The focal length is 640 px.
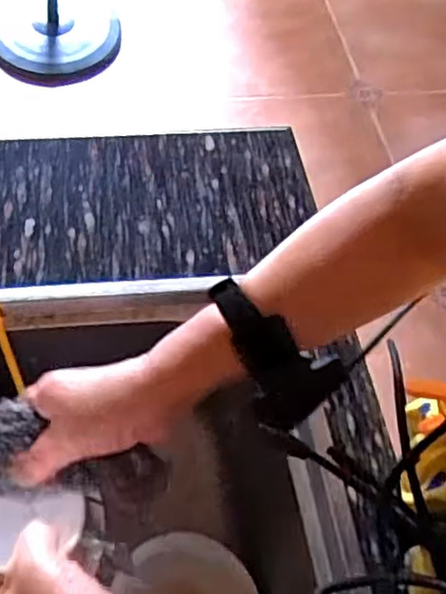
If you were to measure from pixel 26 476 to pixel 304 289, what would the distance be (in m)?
0.23

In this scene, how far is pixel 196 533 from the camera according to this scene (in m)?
0.63

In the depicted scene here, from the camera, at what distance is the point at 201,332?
17.15 inches

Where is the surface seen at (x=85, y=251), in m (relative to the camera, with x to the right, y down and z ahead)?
(-0.126, -0.043, 0.574)

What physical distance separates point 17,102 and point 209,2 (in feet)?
2.06

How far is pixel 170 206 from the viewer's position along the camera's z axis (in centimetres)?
61.1

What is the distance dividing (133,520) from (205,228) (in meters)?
0.27

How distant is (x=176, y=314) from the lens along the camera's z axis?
1.884ft

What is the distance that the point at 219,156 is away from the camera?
645 mm

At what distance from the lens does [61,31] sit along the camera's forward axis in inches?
60.91

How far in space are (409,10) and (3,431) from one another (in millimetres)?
1905

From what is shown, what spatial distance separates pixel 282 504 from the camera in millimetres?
648

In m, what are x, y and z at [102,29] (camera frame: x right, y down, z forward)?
(-0.319, -0.720, 1.597)

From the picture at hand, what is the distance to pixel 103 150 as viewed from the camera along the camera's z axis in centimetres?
62.2

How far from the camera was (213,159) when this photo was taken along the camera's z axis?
2.112ft

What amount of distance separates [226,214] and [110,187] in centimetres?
11.6

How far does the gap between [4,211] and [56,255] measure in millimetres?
69

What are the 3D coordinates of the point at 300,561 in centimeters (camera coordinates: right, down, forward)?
(6.0, 22.2, 63.1)
